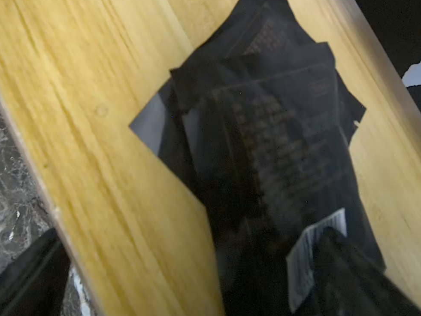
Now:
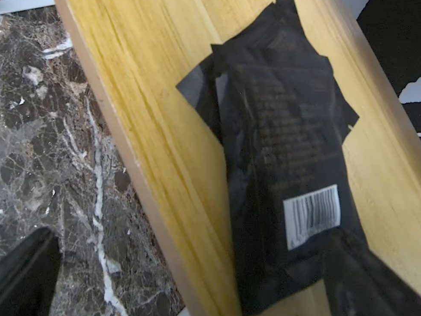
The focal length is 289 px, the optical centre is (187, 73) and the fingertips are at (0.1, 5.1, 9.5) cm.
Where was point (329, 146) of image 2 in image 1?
[337, 164]
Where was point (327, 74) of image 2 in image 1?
[328, 66]
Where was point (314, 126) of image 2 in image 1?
[319, 145]
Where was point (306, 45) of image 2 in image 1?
[298, 33]
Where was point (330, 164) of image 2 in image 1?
[337, 186]
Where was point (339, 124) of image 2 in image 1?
[345, 128]
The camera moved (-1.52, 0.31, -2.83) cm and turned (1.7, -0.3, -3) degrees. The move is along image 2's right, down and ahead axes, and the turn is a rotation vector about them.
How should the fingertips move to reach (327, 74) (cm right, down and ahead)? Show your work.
Match in image 1: (328, 66)
Lens distortion: small
Corrected for the turn = (328, 66) rotated by (-1.7, 0.3, 3) degrees = (330, 82)
Disparity in y = 82 - 74 = 8 px, too small to triangulate
Depth ≈ 15.1 cm
Right of the camera = (x - centre x) * depth / focal length = (327 - 187) * 15.1 / 289 = 7.3 cm
Down from the camera = (y - centre y) * depth / focal length = (74 - 73) * 15.1 / 289 = 0.1 cm
Offset = (right, down, depth) - fingertips = (7.3, 0.1, 15.1) - (0.1, 5.1, 9.5) = (7.2, -5.0, 5.6) cm
Between the fingers? no
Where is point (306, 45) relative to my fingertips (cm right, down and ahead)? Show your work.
Match in image 1: (298, 33)
Lens distortion: small
Corrected for the turn = (298, 33) rotated by (-1.7, 0.3, 3) degrees = (301, 48)
Disparity in x = 301 - 306 = -5 px, too small to triangulate
Depth ≈ 15.5 cm
Right of the camera = (x - centre x) * depth / focal length = (306 - 187) * 15.5 / 289 = 6.4 cm
Down from the camera = (y - centre y) * depth / focal length = (45 - 73) * 15.5 / 289 = -1.5 cm
Offset = (right, down, depth) - fingertips = (6.4, -1.5, 15.5) - (0.1, 5.1, 9.5) = (6.3, -6.6, 6.0) cm
Between the fingers? no
